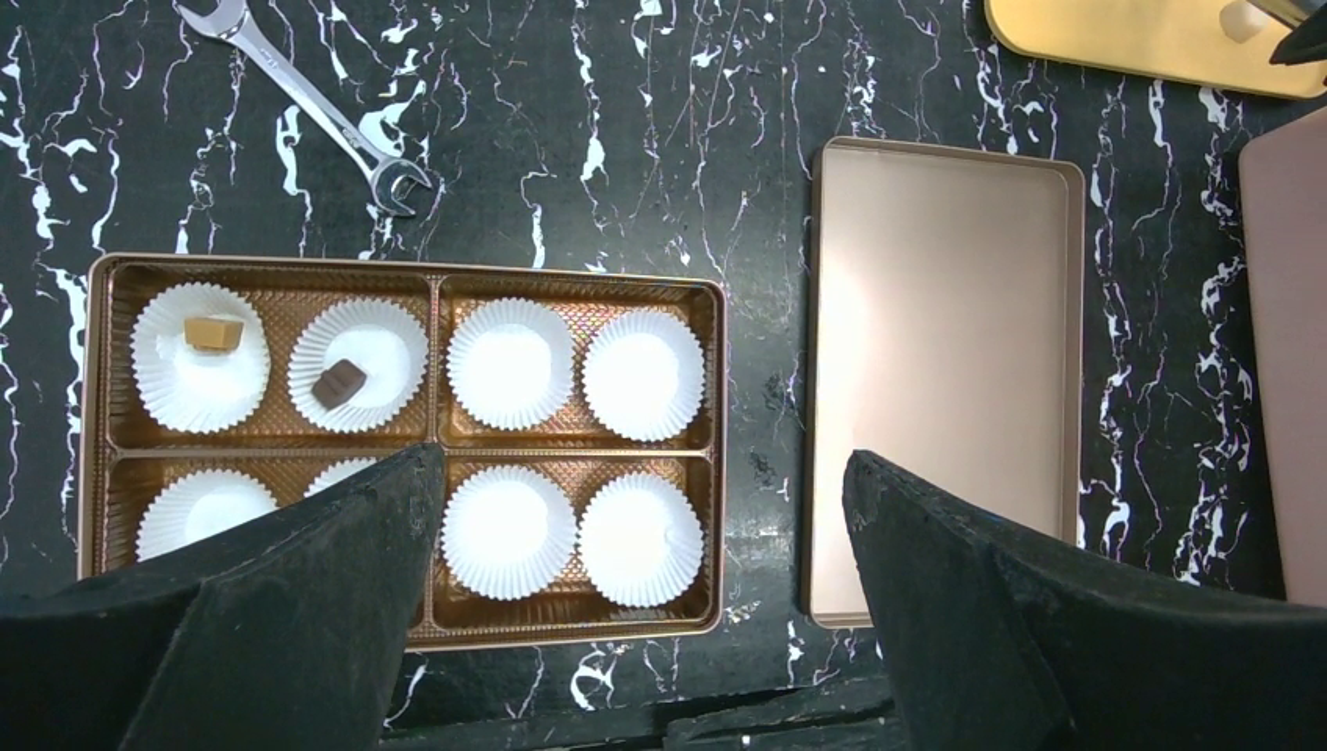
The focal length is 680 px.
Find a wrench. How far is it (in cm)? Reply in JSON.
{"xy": [352, 141], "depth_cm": 39.6}
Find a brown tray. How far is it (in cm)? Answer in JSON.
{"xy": [274, 446], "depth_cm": 36.5}
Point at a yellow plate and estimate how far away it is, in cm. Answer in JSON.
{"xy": [1149, 38], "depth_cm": 50.0}
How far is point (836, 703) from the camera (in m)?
0.452
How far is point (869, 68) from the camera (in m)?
0.460
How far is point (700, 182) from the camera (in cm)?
43.7
